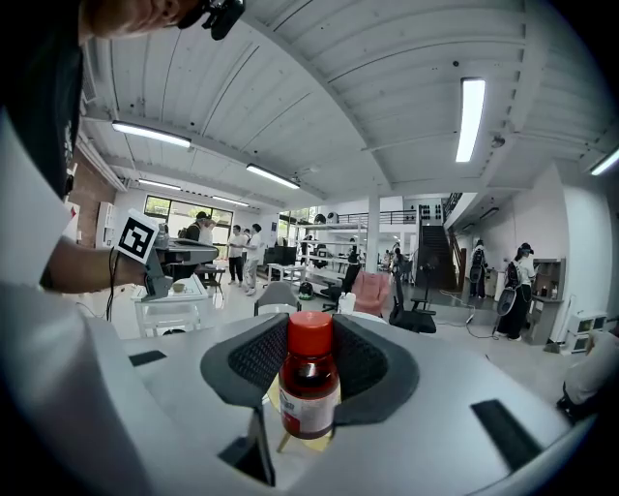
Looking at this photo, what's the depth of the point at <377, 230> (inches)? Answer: ~127.4 in.
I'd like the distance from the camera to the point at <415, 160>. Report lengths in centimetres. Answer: ~201.5 cm.
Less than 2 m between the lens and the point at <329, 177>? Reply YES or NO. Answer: NO.
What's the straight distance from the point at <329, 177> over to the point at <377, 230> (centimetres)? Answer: ~165.6 cm.
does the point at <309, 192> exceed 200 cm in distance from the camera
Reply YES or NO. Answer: YES.
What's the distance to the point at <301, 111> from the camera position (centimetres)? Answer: ~146.3 cm.
